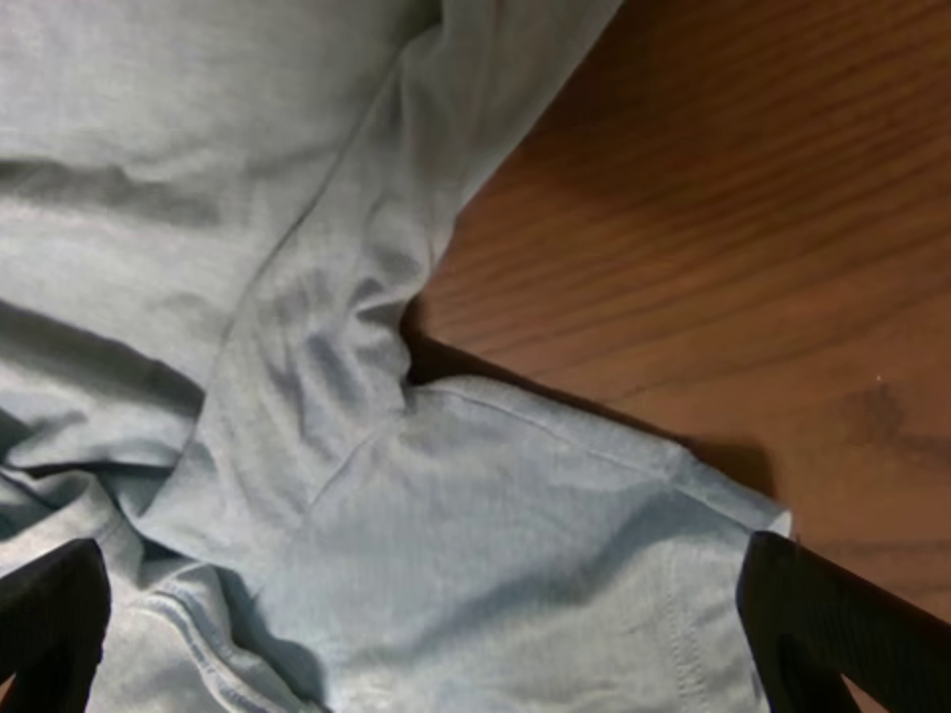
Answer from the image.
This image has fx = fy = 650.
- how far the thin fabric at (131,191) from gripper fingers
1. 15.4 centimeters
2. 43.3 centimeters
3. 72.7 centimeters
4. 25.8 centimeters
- 1
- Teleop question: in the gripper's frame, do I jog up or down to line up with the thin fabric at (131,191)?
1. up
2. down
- 1
